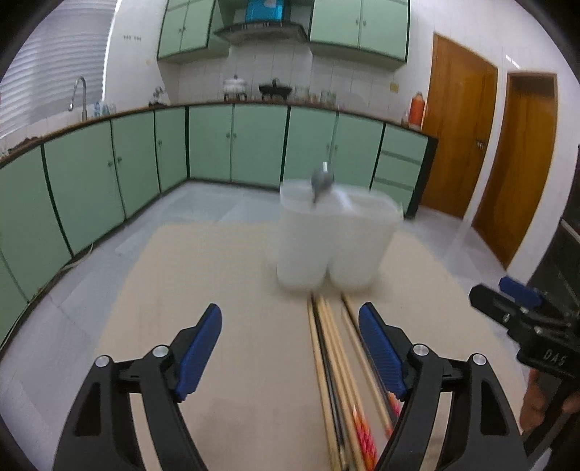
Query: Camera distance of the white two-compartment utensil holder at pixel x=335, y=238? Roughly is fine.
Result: The camera is 255 mm from the white two-compartment utensil holder at pixel x=335, y=238.
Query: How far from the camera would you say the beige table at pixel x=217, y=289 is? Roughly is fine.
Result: It's 276 mm away.
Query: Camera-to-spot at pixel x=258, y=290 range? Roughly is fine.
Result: About 285 mm.
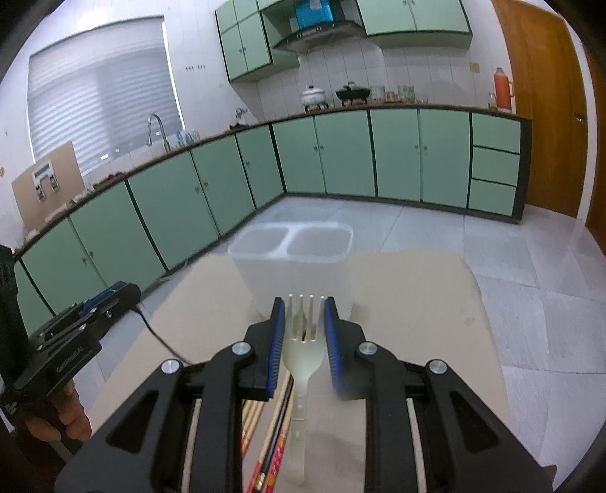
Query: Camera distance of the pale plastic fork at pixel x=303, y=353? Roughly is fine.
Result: The camera is 112 mm from the pale plastic fork at pixel x=303, y=353.
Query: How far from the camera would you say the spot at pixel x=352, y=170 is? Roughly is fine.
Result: It's 1758 mm away.
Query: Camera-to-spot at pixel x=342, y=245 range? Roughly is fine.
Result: About 277 mm.
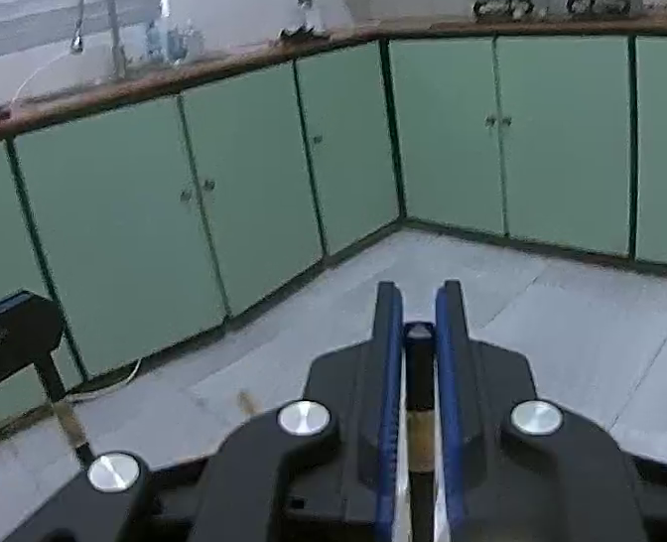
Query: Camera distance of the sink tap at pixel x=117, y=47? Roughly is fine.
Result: The camera is 1814 mm from the sink tap at pixel x=117, y=47.
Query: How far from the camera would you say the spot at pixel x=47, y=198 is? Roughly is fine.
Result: It's 1410 mm away.
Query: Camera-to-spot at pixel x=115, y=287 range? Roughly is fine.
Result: About 1593 mm.
